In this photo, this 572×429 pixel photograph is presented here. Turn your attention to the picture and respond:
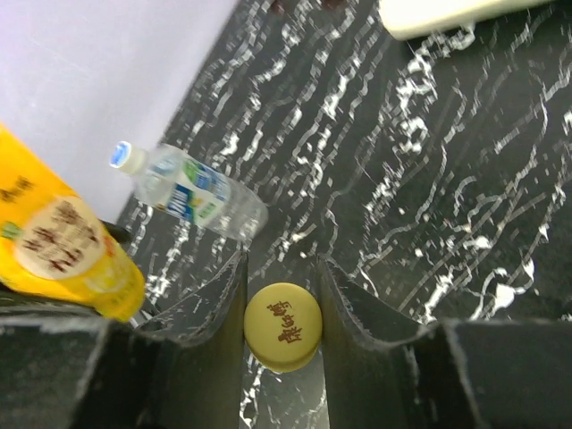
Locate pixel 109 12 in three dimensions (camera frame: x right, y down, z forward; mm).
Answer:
(-332, -379, 639)

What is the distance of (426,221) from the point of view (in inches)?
13.65

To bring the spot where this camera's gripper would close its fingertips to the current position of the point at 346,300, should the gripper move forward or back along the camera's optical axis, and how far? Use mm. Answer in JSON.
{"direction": "back", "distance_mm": 56}

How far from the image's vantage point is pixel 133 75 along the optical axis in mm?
700

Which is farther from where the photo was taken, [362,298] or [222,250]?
[222,250]

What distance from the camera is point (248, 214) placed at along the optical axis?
0.450 m

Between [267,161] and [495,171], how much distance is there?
29.7cm

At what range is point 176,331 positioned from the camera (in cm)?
7.2

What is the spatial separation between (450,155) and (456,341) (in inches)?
14.20

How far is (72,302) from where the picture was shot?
0.742 feet

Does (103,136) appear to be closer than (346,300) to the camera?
No

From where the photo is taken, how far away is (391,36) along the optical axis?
0.455 metres

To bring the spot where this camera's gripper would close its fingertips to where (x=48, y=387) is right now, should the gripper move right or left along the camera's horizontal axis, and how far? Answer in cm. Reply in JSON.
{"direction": "left", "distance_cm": 2.0}

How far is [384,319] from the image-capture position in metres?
0.079

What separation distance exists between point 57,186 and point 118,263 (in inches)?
2.85

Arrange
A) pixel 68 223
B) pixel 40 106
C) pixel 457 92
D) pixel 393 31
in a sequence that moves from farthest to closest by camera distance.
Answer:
1. pixel 40 106
2. pixel 393 31
3. pixel 457 92
4. pixel 68 223

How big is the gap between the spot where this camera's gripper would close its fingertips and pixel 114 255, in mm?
143

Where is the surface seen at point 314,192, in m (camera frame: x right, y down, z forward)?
(0.031, -0.032, 0.444)

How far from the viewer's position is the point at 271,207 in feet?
1.576

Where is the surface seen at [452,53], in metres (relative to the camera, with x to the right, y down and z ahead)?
(0.184, -0.187, 0.392)

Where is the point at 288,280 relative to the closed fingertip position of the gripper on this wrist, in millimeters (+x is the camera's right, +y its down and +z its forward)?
(0, 55, 274)

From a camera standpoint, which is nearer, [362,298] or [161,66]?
[362,298]

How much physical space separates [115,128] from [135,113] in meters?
0.050

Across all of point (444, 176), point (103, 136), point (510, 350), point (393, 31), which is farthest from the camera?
point (103, 136)

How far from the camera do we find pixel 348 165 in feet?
1.400

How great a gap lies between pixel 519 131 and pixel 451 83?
9.6 cm

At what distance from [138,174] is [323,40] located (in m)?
0.352
